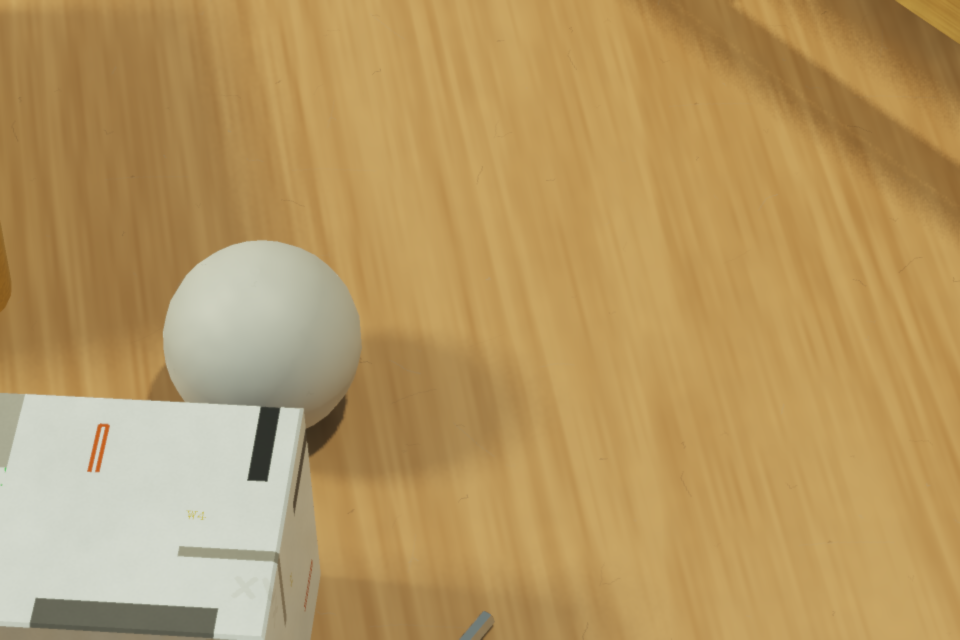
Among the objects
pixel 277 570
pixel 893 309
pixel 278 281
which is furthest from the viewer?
pixel 893 309

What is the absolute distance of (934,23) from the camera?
0.91 meters

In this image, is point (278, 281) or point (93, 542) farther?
point (278, 281)

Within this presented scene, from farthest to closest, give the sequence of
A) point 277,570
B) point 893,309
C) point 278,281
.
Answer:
point 893,309 → point 278,281 → point 277,570

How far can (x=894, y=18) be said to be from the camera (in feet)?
3.06

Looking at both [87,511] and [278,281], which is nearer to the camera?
[87,511]

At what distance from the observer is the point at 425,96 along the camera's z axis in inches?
35.95

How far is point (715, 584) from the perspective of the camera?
0.79 metres

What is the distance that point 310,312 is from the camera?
79.0 cm

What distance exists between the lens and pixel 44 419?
2.428 feet

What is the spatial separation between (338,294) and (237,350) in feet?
0.11

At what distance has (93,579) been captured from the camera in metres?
0.71

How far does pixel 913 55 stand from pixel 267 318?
244 millimetres

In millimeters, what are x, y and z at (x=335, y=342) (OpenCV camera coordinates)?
(-38, 6, 795)

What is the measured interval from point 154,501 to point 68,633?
41 mm

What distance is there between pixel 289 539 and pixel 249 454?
2.3 centimetres

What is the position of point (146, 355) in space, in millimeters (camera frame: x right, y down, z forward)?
(-93, 10, 845)

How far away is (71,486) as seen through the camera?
0.73m

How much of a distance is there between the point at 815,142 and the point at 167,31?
8.02 inches

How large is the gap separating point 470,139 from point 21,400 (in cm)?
20.4

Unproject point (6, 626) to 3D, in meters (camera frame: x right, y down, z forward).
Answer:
(-0.110, 0.071, 0.699)

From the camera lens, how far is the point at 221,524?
2.351ft
